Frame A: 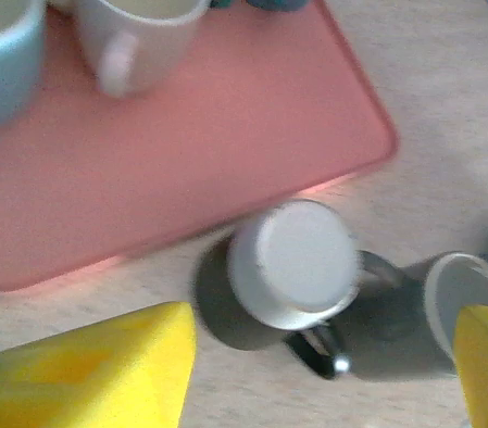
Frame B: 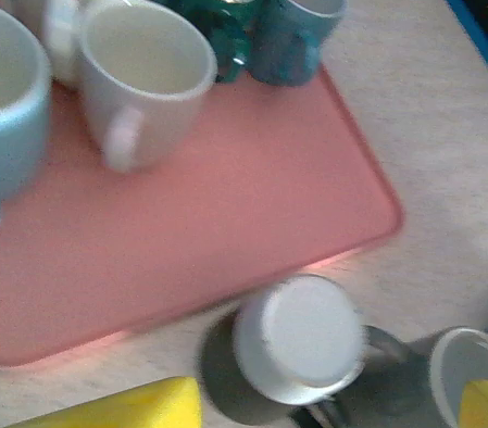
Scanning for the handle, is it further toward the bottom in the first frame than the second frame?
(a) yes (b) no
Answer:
b
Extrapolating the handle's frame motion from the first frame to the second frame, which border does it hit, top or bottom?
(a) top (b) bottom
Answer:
b
